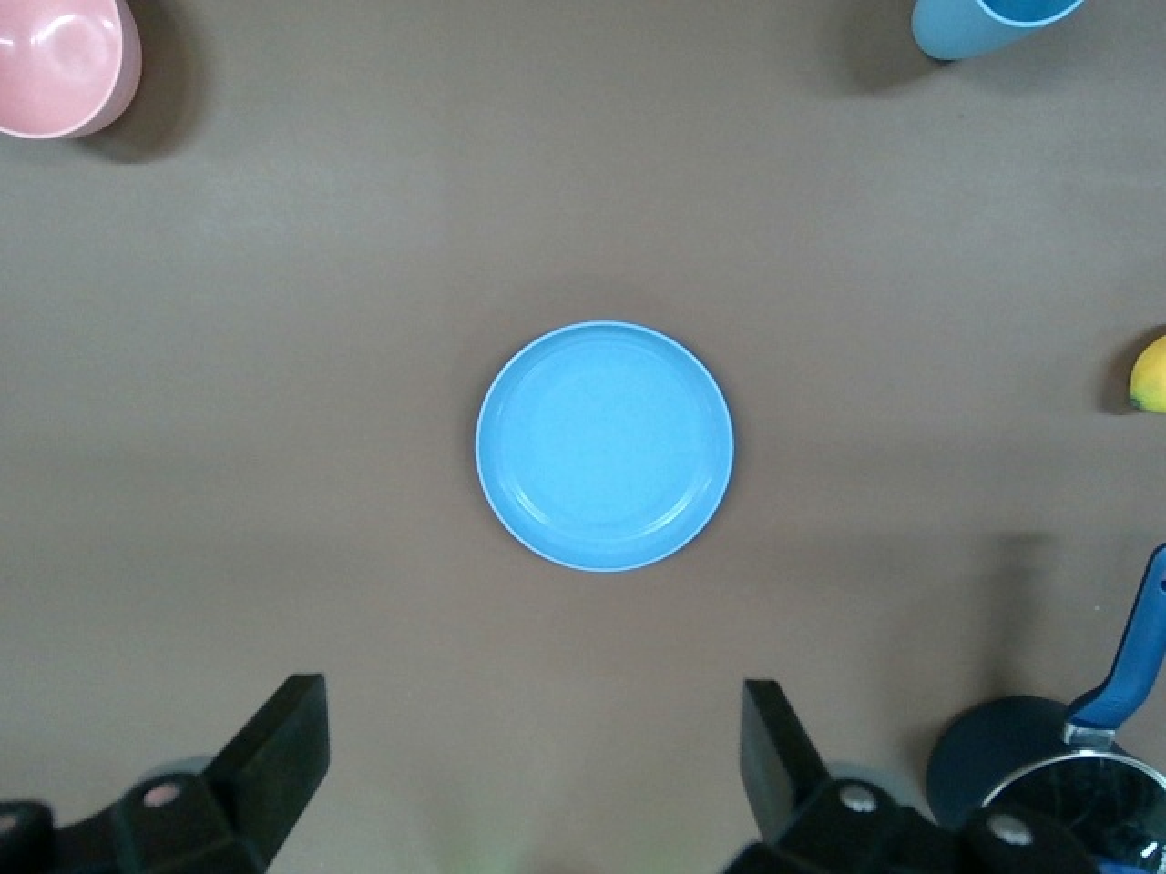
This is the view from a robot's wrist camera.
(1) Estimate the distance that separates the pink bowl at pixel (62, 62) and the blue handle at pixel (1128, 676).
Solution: roughly 0.893 meters
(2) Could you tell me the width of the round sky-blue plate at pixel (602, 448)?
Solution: roughly 0.203 meters
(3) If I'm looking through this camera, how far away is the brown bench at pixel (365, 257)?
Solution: roughly 0.544 meters
